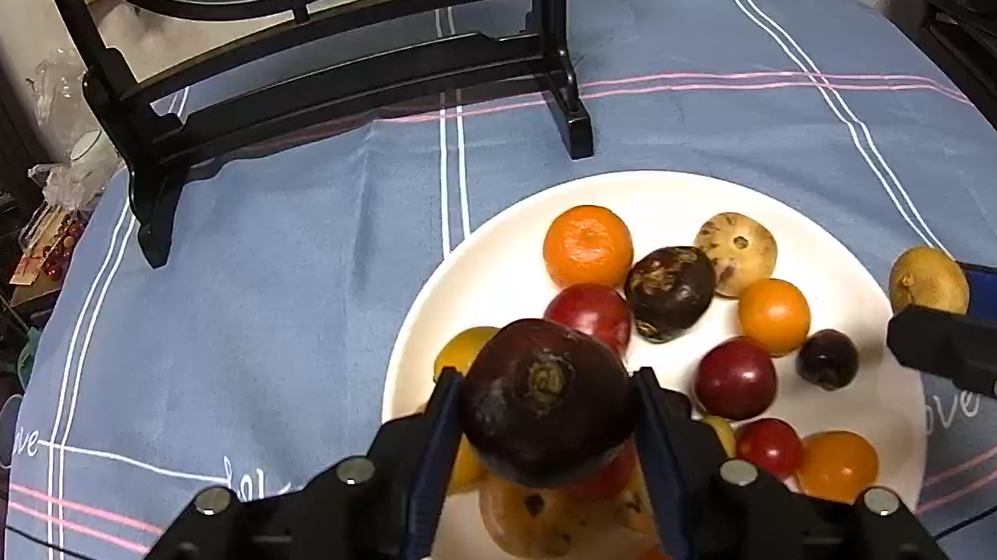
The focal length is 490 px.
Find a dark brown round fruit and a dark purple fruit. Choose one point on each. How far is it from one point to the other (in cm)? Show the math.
Dark brown round fruit: at (667, 284), depth ≈ 22.6 cm
Dark purple fruit: at (546, 396), depth ≈ 10.5 cm
Offset across the image ≈ 5.9 cm
Depth offset = 22.6 − 10.5 = 12.1 cm
Total distance = √(offset across the image² + depth offset²) = √(5.9² + 12.1²) = 13.5 cm
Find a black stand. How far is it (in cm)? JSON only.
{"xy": [159, 147], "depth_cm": 30.4}
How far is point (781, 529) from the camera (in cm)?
6.1
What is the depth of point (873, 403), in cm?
20.1
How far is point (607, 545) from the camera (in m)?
0.18
